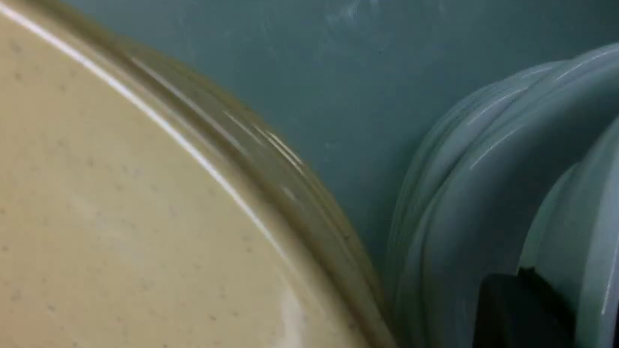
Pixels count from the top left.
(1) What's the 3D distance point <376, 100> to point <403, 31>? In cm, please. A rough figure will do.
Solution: around 3 centimeters
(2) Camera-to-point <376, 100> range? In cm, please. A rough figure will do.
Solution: around 25 centimeters
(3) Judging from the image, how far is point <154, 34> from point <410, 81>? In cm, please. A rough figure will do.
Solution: around 10 centimeters
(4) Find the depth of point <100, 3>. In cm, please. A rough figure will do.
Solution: around 26 centimeters
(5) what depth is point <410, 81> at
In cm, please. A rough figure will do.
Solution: around 25 centimeters
